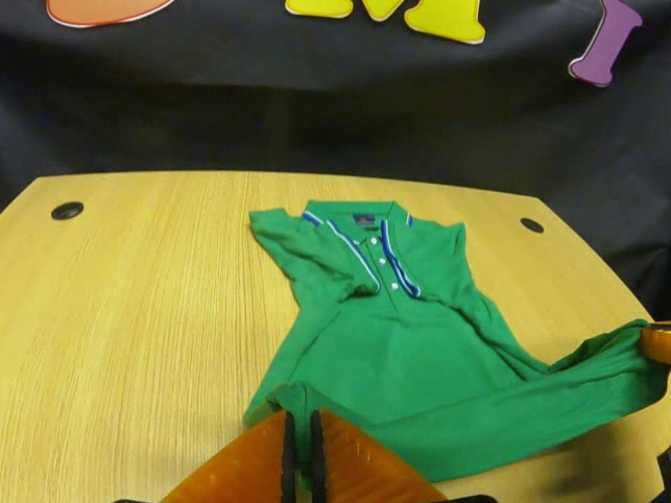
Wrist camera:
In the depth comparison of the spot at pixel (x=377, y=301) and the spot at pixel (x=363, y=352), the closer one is the spot at pixel (x=363, y=352).
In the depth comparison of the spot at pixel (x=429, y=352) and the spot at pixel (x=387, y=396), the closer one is the spot at pixel (x=387, y=396).
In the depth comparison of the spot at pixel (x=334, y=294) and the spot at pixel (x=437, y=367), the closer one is the spot at pixel (x=437, y=367).
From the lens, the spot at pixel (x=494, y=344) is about 0.255 metres away.
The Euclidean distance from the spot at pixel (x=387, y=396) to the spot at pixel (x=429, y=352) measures 0.056 metres.
